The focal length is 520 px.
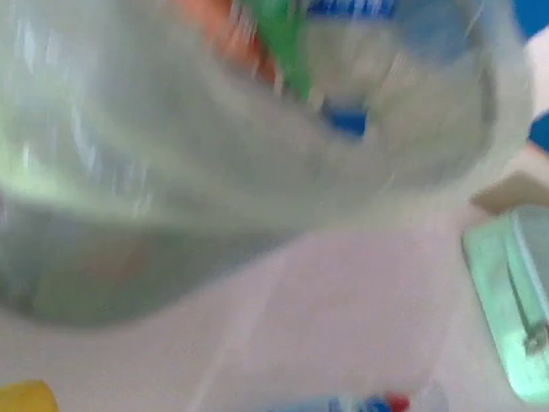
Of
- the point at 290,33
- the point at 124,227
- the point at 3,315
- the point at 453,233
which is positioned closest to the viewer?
the point at 124,227

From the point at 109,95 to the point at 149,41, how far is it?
0.70 inches

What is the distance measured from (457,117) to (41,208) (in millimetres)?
200

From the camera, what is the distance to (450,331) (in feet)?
2.043

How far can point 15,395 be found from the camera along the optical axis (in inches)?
3.39

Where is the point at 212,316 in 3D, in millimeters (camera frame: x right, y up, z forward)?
(-52, -93, 440)

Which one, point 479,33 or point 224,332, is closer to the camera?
point 479,33

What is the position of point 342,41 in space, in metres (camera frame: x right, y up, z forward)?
(0.041, 0.098, 0.308)

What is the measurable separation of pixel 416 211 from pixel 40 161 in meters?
0.143

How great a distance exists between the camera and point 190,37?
0.468 ft

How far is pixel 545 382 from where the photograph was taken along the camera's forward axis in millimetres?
608

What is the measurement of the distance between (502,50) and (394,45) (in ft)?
0.219

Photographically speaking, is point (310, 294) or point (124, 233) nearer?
point (124, 233)

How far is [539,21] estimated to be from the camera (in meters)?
0.542

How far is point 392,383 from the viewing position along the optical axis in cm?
52.7

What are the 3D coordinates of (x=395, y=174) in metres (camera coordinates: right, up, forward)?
(0.043, 0.011, 0.181)

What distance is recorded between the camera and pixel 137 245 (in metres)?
0.245

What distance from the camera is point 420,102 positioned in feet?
0.941

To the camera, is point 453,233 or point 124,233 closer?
point 124,233

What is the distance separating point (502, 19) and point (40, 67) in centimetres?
25.3

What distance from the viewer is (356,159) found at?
0.546 feet

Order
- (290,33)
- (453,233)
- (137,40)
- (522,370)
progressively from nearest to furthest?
1. (137,40)
2. (290,33)
3. (522,370)
4. (453,233)

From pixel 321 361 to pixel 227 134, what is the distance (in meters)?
0.384
